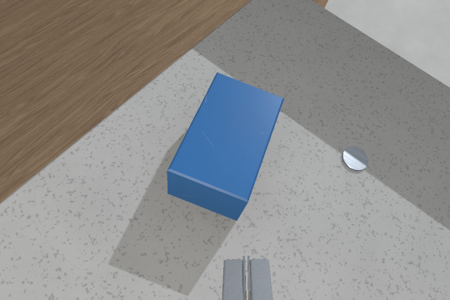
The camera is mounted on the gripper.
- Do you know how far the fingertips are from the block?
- 9.8cm
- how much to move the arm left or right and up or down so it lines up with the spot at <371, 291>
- right 8.3cm, then down 8.8cm
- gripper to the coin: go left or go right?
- right
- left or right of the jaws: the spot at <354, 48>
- right
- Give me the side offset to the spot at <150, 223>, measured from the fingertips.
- left 5.9cm
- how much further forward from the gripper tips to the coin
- 14.5cm
